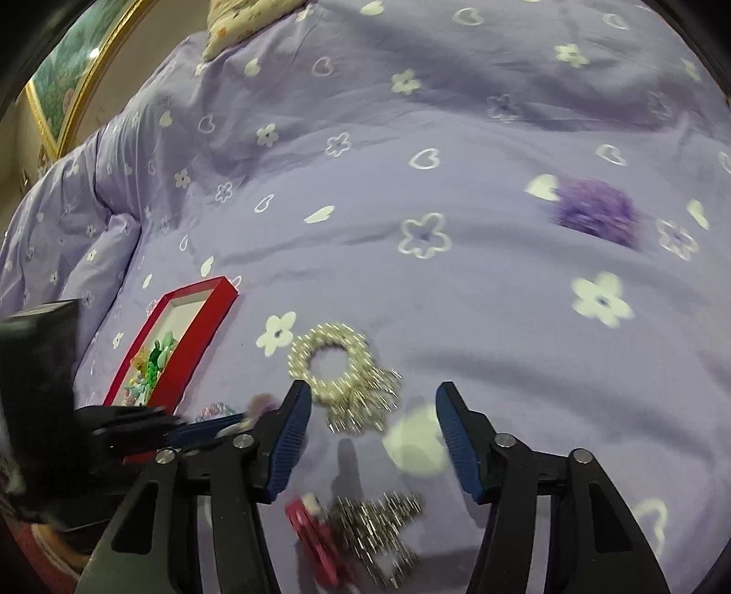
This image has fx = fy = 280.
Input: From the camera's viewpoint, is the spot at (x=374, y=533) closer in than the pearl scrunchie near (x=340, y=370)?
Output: Yes.
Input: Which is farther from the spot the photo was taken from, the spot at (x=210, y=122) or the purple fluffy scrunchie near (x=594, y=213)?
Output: The spot at (x=210, y=122).
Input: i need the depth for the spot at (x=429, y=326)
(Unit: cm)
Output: Roughly 17.5cm.
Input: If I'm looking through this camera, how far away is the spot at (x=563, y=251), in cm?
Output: Roughly 15.9cm.
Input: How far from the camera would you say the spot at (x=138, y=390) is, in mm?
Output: Roughly 271mm.
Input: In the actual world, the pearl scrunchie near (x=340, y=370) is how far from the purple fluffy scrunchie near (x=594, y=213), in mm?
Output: Roughly 216mm.
